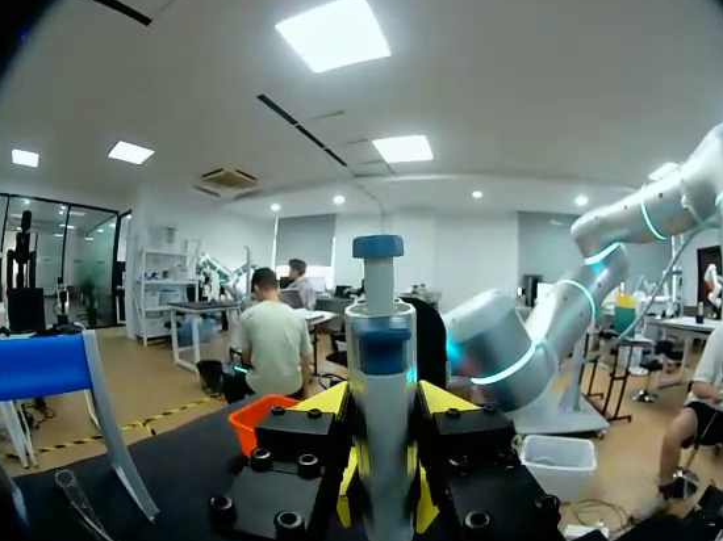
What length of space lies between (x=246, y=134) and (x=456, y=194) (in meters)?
3.253

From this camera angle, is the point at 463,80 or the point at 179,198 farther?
the point at 179,198

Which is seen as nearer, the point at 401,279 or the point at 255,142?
the point at 255,142

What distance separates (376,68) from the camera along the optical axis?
1.670m

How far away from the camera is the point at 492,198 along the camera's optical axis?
420.1 centimetres

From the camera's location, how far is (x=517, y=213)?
4672mm

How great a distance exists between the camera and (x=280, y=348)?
4.985 ft

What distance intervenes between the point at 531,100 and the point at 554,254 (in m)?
3.672

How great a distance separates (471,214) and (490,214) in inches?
15.36

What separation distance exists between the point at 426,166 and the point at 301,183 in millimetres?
1976

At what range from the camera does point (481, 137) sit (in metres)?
2.521

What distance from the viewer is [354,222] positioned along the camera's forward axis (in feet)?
18.744

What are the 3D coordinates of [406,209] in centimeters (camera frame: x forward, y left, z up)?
(523.6, -86.2, 117.9)

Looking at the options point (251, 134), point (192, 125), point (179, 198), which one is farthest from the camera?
point (179, 198)

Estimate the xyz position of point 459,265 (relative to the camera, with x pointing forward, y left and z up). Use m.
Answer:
(4.971, -1.814, 0.092)

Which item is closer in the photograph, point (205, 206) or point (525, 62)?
point (525, 62)

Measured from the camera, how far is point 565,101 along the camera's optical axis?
1.548 meters

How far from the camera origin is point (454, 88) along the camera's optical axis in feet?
5.922

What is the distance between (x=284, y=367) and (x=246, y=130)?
7.860 ft

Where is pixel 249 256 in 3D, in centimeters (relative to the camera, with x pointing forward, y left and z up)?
(302.2, 129.0, 16.3)

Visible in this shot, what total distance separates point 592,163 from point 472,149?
1626 millimetres

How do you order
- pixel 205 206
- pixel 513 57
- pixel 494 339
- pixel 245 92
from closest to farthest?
pixel 494 339, pixel 513 57, pixel 245 92, pixel 205 206

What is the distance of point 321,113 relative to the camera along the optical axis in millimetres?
2307
